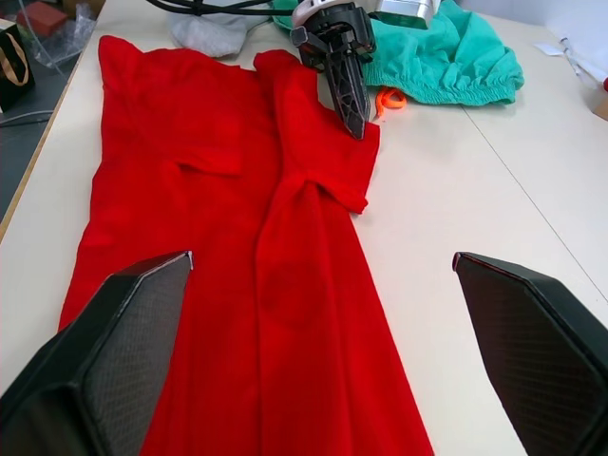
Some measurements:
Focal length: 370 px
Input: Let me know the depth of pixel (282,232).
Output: The z-distance from the camera to pixel (282,232) is 23.3 cm.
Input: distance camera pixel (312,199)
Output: Pixel (312,199) sits 25.2 cm from the camera.
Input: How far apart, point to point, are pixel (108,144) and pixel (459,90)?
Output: Between pixel (108,144) and pixel (459,90), the distance is 37.5 cm.
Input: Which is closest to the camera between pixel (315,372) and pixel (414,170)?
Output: Of pixel (315,372) and pixel (414,170), the camera is closer to pixel (315,372).
